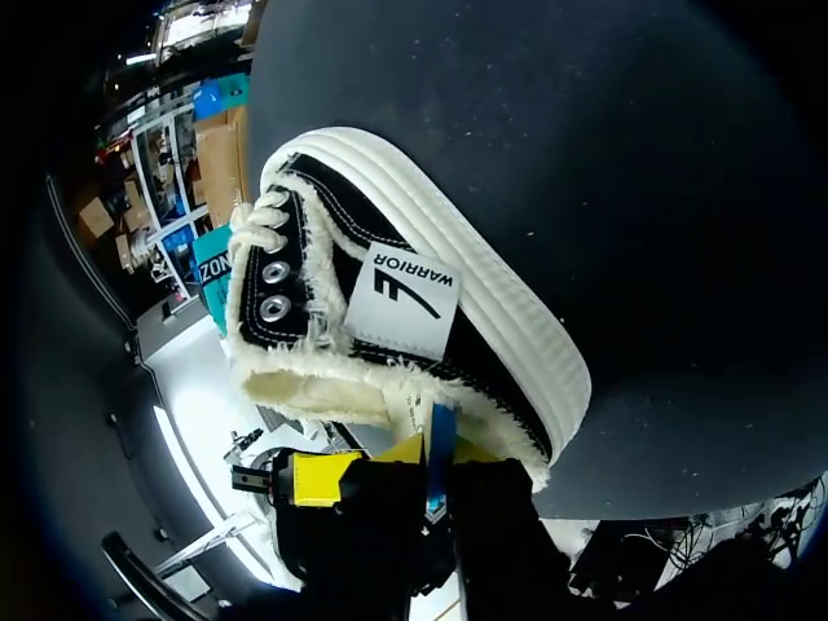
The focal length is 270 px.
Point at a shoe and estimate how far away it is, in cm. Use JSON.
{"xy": [427, 219], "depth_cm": 10.5}
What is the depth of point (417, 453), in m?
0.09
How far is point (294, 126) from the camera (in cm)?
17.8
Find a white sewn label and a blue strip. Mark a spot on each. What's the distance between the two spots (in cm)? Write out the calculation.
White sewn label: pixel (408, 299), depth ≈ 9.1 cm
Blue strip: pixel (440, 435), depth ≈ 9.4 cm
Difference in the image plane ≈ 5.0 cm
Depth difference = 9.4 − 9.1 = 0.3 cm
Distance = √(difference in the image plane² + depth difference²) = √(5.0² + 0.3²) = 5.0 cm
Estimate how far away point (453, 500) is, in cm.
6.9
